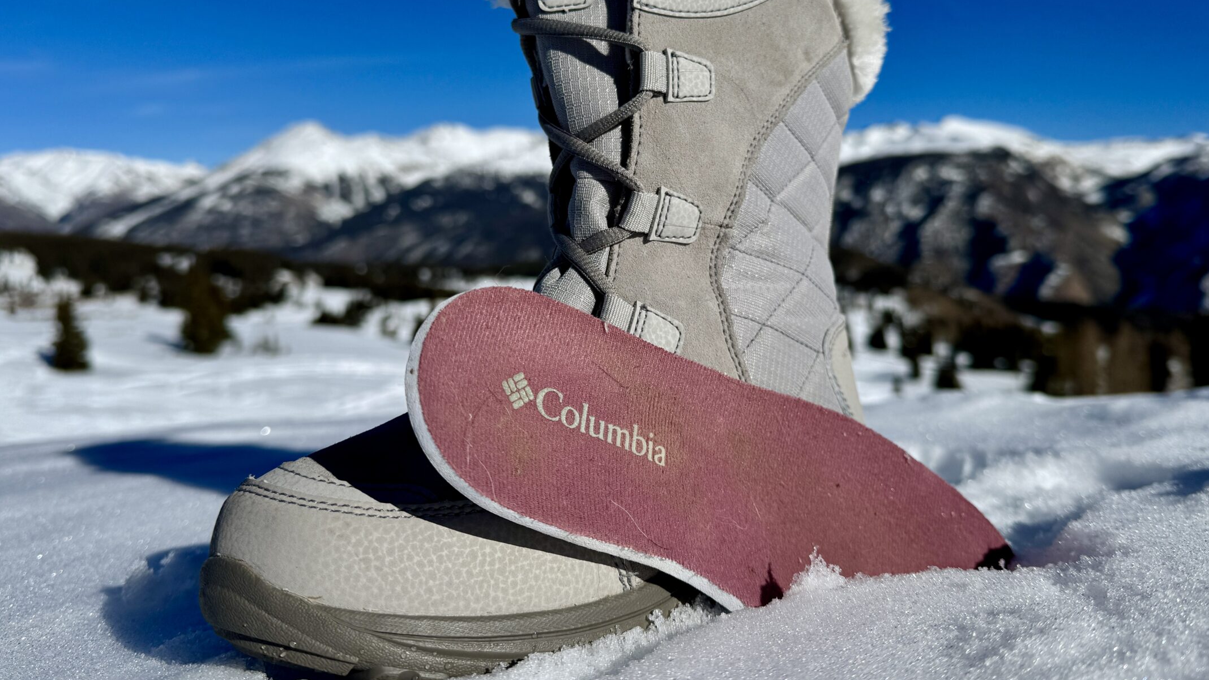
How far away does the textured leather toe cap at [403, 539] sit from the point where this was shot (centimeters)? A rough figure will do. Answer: About 33 cm
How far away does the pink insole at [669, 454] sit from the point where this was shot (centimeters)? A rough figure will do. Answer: About 37 cm
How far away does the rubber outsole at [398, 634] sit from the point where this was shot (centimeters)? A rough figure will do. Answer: About 32 cm
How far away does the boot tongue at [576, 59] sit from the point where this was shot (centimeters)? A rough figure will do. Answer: About 42 cm
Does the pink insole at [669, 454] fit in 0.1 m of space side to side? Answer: Yes
